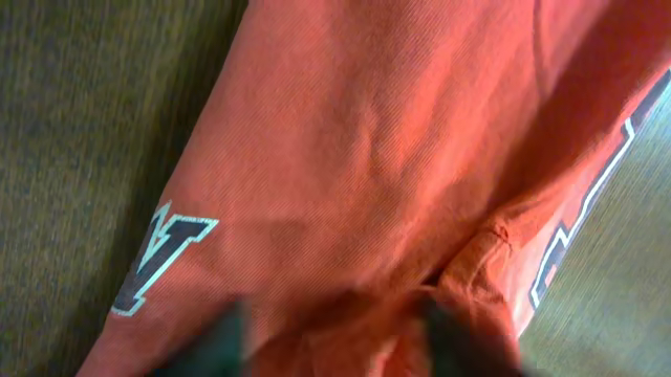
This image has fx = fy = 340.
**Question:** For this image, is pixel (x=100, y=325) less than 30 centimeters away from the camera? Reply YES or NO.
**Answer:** YES

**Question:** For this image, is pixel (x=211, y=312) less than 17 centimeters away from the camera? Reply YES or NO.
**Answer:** YES

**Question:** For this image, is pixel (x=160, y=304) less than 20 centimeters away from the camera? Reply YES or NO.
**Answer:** YES

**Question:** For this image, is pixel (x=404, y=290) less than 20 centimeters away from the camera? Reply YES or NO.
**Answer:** YES

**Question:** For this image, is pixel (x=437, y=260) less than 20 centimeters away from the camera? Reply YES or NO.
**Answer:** YES

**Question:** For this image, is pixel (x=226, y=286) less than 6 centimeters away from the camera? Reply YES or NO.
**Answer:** NO

